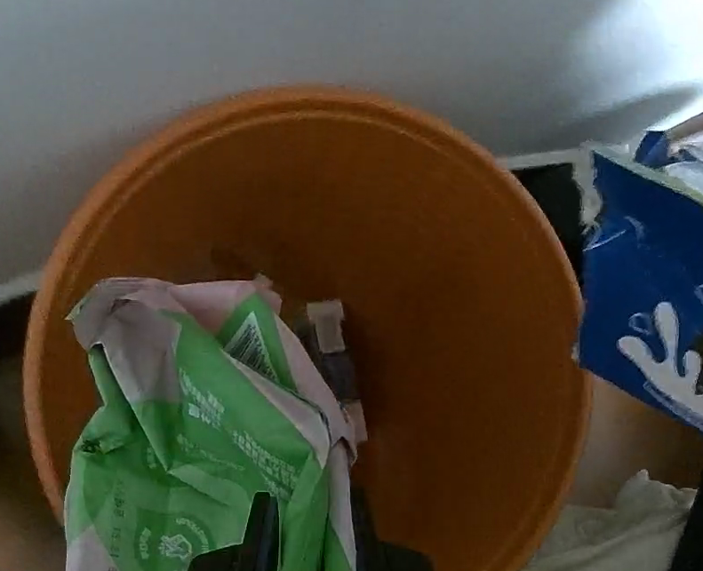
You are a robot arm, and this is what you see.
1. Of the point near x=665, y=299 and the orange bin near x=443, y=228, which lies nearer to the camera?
point near x=665, y=299
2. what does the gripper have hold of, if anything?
it looks like it's holding a crumpled green and white wrapper with a barcode on it.
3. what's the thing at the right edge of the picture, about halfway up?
it's a torn piece of dark blue packaging with a white splash shape printed on it.
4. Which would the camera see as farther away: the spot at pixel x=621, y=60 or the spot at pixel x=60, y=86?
spot at pixel x=621, y=60
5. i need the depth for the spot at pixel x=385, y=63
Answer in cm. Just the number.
23.5
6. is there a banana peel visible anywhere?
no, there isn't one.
